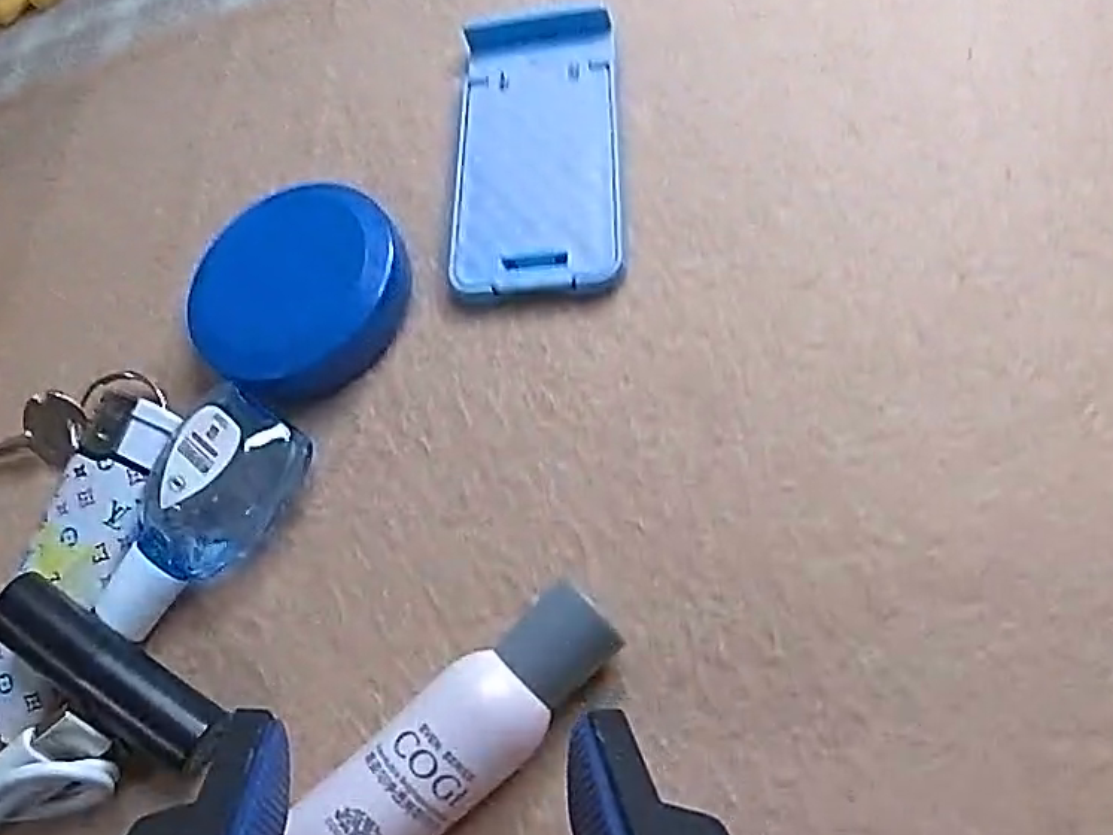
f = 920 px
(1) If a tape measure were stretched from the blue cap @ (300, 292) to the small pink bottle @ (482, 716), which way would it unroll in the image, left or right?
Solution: right
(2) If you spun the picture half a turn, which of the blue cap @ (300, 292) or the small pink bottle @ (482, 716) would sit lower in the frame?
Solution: the blue cap
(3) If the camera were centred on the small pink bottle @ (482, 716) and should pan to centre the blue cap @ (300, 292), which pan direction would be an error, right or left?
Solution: right
